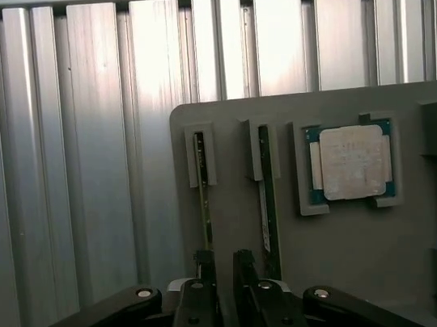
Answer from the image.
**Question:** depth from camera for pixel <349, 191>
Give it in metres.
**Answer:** That's 0.193 m.

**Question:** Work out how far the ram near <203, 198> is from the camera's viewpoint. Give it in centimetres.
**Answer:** It's 18.1 cm away.

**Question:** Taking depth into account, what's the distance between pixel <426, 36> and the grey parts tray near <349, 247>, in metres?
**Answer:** About 0.151 m, straight-line.

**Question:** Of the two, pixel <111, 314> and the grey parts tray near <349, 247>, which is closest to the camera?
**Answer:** Looks like pixel <111, 314>.

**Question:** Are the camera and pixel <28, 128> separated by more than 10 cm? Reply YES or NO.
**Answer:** YES

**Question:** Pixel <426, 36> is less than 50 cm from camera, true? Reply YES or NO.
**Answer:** YES

